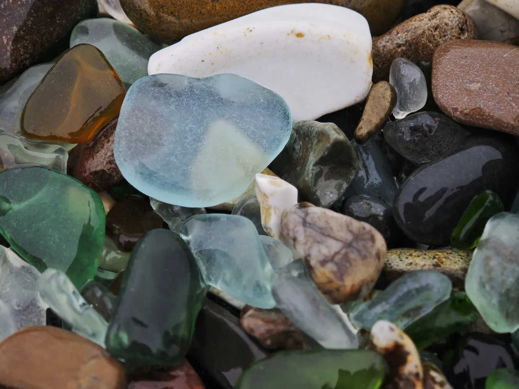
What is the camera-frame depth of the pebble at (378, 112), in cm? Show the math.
Edge pixels: (387, 81), (362, 144)
Physical size parallel to the image plane ≈ 2.1 cm
Apparent size = sqrt((387 - 362)^2 + (144 - 81)^2) = 68 px
Focal length ≈ 900 px
Depth = focal length * physical size / apparent size = 900 * 2.1 / 68 = 27.8 cm
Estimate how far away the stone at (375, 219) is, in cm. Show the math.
Edge pixels: (345, 198), (403, 242)
Physical size parallel to the image plane ≈ 2.2 cm
Apparent size = sqrt((403 - 345)^2 + (242 - 198)^2) = 73 px
Depth = focal length * physical size / apparent size = 900 * 2.2 / 73 = 27.1 cm
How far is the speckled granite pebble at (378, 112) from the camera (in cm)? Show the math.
Edge pixels: (386, 81), (361, 144)
Physical size parallel to the image plane ≈ 2.1 cm
Apparent size = sqrt((386 - 361)^2 + (144 - 81)^2) = 68 px
Depth = focal length * physical size / apparent size = 900 * 2.1 / 68 = 27.8 cm
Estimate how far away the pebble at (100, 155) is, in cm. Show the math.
Edge pixels: (106, 126), (106, 190)
Physical size parallel to the image plane ≈ 1.9 cm
Apparent size = 190 - 126 = 64 px
Depth = focal length * physical size / apparent size = 900 * 1.9 / 64 = 26.7 cm
